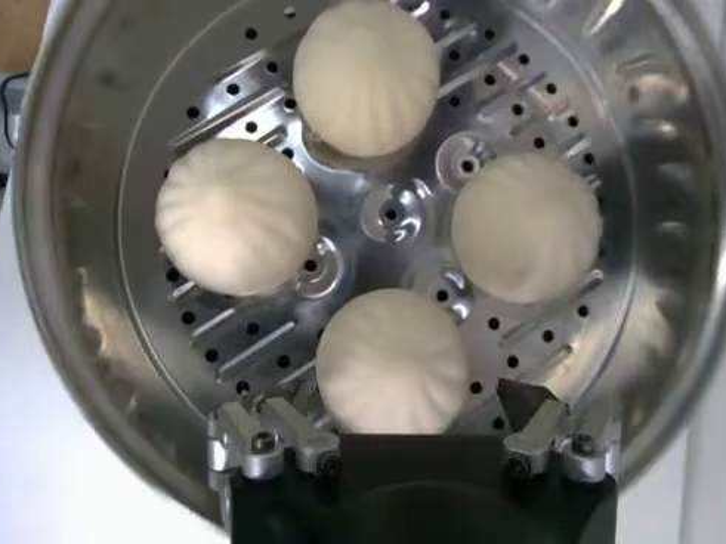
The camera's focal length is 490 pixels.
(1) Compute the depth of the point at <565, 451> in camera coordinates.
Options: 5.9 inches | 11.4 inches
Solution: 5.9 inches
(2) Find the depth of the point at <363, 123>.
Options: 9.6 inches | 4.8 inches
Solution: 9.6 inches
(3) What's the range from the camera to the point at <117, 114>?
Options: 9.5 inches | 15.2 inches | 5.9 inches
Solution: 9.5 inches
